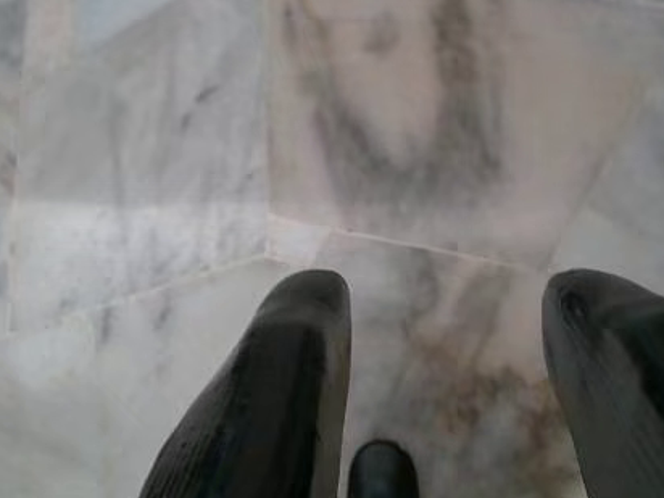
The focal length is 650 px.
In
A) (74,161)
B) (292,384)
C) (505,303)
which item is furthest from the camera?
(74,161)

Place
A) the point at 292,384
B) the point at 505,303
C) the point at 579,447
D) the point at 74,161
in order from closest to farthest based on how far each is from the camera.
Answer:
1. the point at 292,384
2. the point at 579,447
3. the point at 505,303
4. the point at 74,161

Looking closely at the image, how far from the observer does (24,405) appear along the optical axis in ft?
2.47

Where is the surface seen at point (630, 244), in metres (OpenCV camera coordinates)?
(0.315, -0.005, 0.677)

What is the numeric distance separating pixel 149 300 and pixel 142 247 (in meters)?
0.06

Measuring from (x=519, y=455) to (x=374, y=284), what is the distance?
23.0 cm

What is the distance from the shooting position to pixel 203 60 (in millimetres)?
797

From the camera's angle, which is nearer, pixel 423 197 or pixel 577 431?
pixel 577 431

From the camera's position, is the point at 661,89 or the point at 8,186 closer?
the point at 661,89

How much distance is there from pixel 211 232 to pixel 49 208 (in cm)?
20.9

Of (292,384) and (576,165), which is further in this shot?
(576,165)

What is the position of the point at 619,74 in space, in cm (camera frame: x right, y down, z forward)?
(31.9, -19.3, 71.2)

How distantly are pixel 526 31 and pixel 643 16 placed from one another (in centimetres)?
13.2

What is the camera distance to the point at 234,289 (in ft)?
2.41

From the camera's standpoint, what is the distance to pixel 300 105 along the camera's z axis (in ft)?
2.50

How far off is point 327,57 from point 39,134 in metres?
0.37

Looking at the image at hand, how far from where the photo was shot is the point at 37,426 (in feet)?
2.45

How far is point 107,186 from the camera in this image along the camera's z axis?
786 millimetres

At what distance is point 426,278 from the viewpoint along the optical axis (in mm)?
703

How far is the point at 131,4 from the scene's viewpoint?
836 millimetres

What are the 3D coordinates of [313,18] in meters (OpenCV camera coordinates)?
(-0.022, -0.275, 0.782)

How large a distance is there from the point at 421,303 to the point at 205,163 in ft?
0.98

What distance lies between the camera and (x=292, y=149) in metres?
0.75
